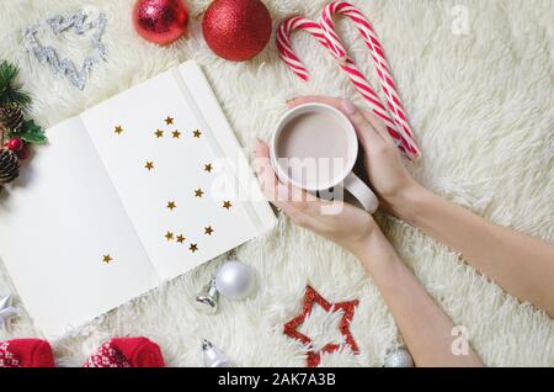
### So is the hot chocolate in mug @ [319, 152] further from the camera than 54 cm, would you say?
yes

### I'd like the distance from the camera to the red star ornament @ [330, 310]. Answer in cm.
about 101.4 cm

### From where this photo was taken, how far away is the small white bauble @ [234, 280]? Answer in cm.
about 99.5 cm

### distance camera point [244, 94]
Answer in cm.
about 104.1 cm

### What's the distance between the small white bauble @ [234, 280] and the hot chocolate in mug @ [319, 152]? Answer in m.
about 0.160 m

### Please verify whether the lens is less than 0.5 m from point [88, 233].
no

